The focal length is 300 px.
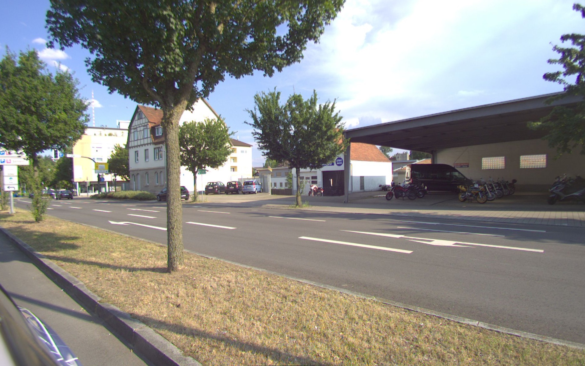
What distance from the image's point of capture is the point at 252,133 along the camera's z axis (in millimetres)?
20686

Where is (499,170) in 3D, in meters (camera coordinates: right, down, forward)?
(21.77, -1.20, 31.24)

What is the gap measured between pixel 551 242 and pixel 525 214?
21.7 feet

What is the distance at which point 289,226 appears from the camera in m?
10.8

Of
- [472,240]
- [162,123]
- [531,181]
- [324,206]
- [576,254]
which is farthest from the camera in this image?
[531,181]

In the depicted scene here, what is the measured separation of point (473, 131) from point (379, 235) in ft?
61.4

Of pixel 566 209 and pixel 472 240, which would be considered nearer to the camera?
pixel 472 240

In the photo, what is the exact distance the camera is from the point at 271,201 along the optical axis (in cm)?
2608

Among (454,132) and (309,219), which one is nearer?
(309,219)

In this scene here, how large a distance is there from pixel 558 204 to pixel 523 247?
40.1ft

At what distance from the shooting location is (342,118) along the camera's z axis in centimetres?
1902

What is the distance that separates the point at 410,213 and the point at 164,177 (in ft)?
42.0

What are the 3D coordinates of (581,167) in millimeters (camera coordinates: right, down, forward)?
(25933, -1206, 26828)

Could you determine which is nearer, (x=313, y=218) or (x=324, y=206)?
(x=313, y=218)

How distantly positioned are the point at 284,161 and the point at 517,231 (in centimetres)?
1268

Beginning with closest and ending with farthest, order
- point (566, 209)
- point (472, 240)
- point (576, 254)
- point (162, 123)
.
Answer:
point (162, 123), point (576, 254), point (472, 240), point (566, 209)

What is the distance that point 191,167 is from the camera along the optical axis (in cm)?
2623

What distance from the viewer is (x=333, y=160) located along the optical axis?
787 inches

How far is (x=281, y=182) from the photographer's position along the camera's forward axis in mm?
65372

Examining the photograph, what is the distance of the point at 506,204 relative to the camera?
55.0 feet

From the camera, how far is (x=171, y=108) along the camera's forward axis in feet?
14.0

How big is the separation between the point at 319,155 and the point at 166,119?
14015 mm

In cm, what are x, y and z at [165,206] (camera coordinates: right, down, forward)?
(-175, 34, 434)
